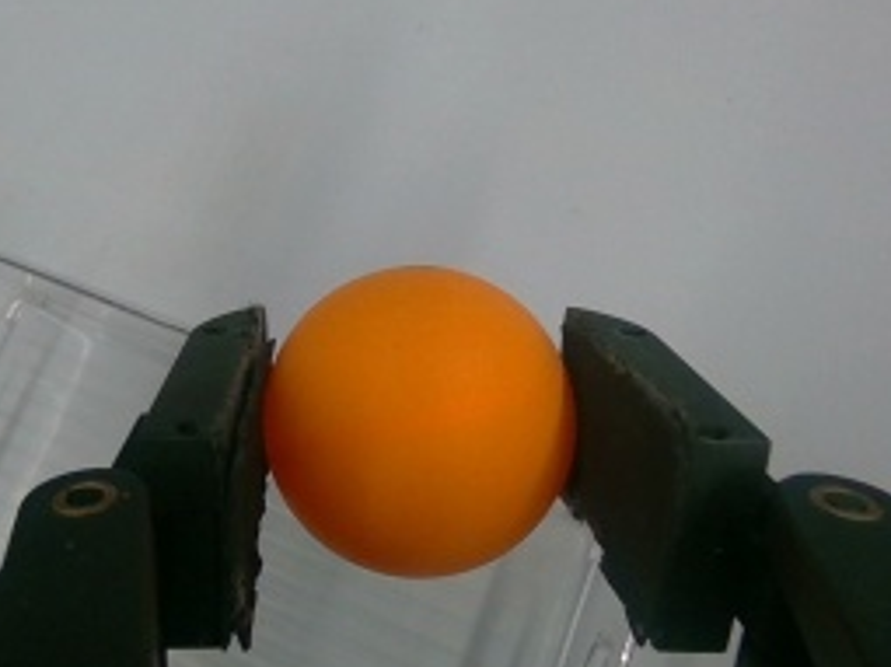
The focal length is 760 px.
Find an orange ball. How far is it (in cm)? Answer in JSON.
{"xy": [421, 420], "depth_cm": 7.4}
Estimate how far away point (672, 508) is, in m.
0.064
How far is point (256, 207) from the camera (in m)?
0.317
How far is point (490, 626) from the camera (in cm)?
26.1
